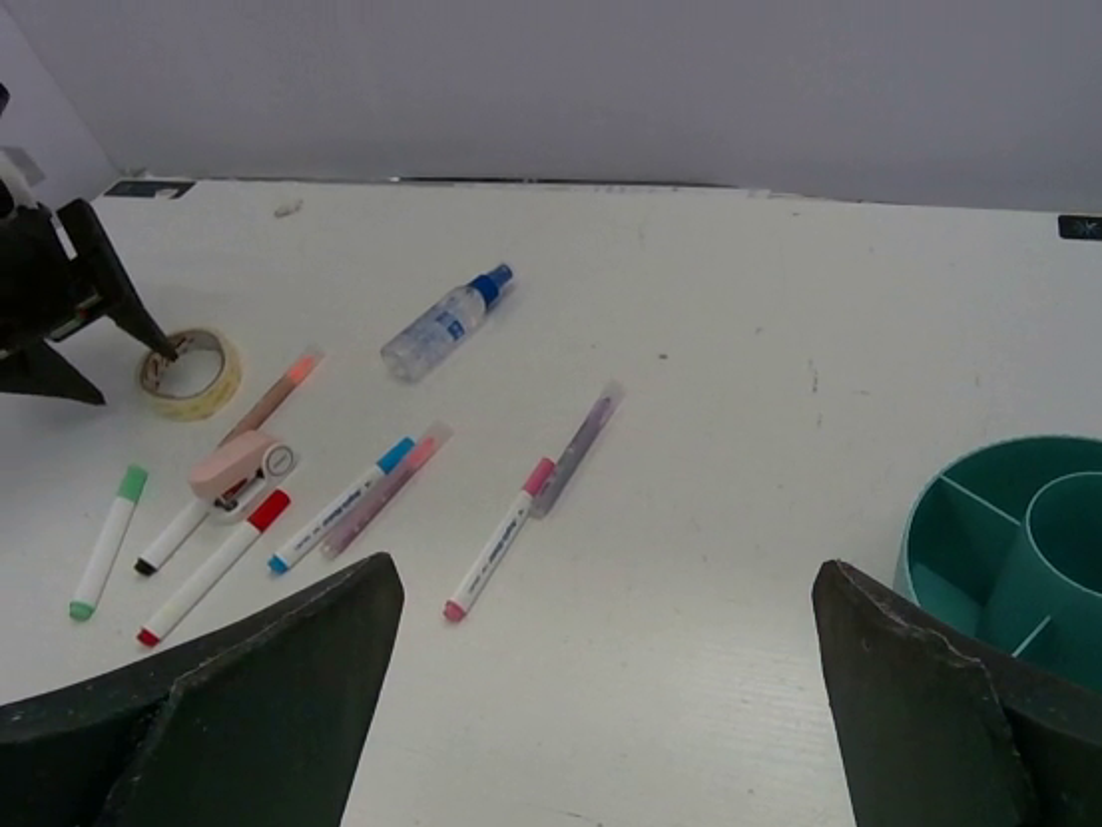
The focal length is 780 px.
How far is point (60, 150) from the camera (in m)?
0.864
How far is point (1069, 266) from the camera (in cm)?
58.3
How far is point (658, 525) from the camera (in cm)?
47.5
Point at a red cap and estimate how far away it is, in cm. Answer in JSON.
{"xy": [275, 499], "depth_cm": 52.0}
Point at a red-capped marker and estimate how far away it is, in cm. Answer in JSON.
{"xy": [174, 608], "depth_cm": 47.3}
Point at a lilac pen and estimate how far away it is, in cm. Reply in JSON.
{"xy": [612, 393], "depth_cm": 55.1}
